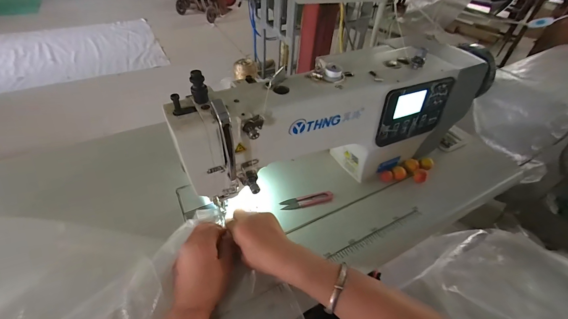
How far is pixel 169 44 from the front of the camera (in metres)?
2.50

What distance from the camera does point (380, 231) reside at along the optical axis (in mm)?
459

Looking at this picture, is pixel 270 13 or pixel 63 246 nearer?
pixel 63 246

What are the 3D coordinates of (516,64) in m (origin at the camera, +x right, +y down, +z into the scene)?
(1.504, -0.619, 1.713)

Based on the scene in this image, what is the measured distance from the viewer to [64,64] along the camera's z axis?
2109 millimetres

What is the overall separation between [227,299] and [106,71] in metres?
2.39

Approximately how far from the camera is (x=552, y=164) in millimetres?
1035

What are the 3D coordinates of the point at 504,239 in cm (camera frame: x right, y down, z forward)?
(68.5, 24.9, 82.1)

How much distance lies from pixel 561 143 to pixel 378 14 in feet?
3.10

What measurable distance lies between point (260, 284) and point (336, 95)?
0.30 m

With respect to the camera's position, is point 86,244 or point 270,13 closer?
point 86,244

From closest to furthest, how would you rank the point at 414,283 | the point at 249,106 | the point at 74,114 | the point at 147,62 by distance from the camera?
the point at 249,106
the point at 414,283
the point at 74,114
the point at 147,62

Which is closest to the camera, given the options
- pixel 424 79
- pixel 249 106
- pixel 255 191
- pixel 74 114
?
pixel 249 106

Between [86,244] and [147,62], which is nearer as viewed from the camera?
[86,244]

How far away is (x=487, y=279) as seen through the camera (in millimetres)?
711

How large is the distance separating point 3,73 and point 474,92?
2892 millimetres

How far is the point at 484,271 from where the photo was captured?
2.402 ft

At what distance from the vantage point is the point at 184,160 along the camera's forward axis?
31.5cm

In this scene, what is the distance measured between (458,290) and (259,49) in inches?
71.34

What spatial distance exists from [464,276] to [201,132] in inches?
31.61

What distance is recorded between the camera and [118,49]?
234.9 centimetres

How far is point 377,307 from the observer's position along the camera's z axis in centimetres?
32.3

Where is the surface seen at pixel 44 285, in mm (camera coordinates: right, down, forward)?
(-298, 157, 330)
